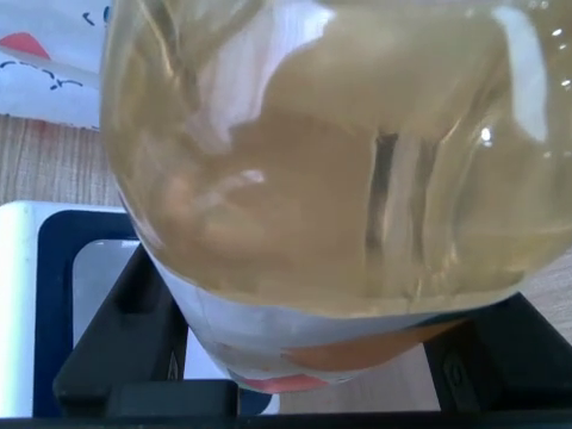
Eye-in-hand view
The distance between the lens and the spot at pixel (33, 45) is 17.7 centimeters.
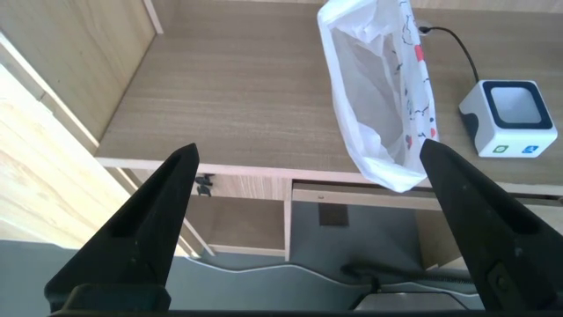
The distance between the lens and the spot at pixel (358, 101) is 50.5 centimeters.
